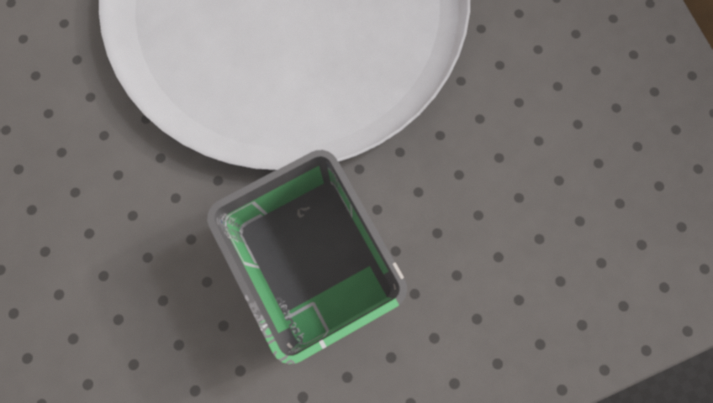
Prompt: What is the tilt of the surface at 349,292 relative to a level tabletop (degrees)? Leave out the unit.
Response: 0

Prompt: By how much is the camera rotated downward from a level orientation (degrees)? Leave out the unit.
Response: 80

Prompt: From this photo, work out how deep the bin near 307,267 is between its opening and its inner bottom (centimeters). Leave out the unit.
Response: 6.8

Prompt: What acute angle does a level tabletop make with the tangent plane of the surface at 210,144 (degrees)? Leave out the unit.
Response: 29

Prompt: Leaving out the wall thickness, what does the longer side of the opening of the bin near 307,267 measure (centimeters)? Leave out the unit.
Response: 8.6

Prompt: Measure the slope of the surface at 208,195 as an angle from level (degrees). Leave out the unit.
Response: 0

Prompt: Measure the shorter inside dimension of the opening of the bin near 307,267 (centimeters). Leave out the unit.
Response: 6.9

